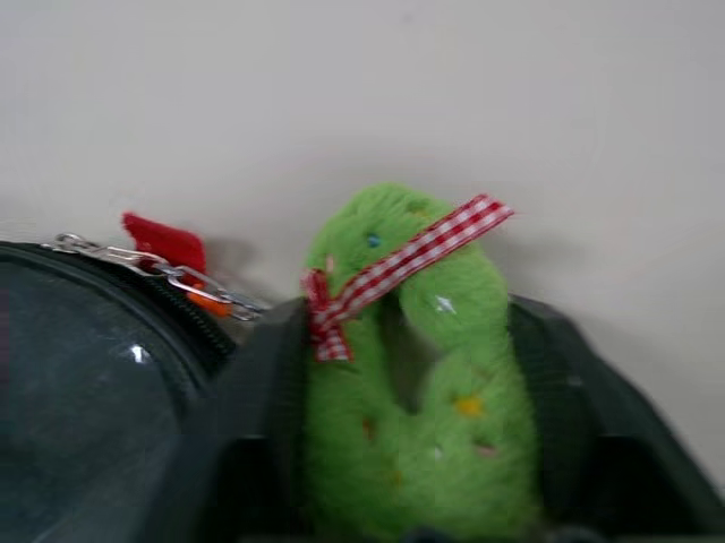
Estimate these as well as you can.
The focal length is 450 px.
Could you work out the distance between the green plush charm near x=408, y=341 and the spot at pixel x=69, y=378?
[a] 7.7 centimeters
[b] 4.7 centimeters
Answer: a
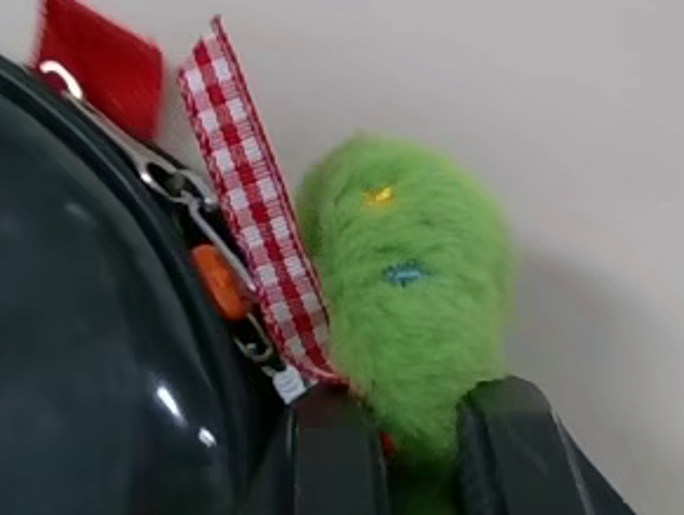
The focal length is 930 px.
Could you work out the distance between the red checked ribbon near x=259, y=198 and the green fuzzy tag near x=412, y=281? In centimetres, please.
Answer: 2.2 centimeters
